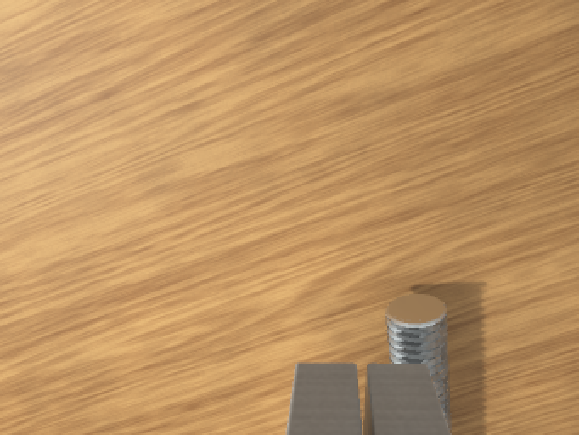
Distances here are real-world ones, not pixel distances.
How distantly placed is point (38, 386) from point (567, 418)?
0.201 meters

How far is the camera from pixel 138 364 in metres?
0.238

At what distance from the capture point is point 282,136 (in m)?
0.201

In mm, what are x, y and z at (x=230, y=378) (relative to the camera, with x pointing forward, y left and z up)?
(239, 22, -60)

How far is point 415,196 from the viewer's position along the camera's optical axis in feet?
0.680

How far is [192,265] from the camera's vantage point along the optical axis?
0.221 metres

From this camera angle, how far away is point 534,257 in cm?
21.4

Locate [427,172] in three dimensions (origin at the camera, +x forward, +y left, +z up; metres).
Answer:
(0.204, -0.043, 0.014)

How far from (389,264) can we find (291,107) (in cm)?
6.2

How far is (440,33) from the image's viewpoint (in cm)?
18.7

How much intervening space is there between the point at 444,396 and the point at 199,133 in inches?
4.62

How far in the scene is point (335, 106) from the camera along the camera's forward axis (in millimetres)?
197

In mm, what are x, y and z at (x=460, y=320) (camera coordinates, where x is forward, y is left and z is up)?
(225, -60, -36)

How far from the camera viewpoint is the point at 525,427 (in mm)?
243

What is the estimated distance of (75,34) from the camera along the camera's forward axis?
0.630ft
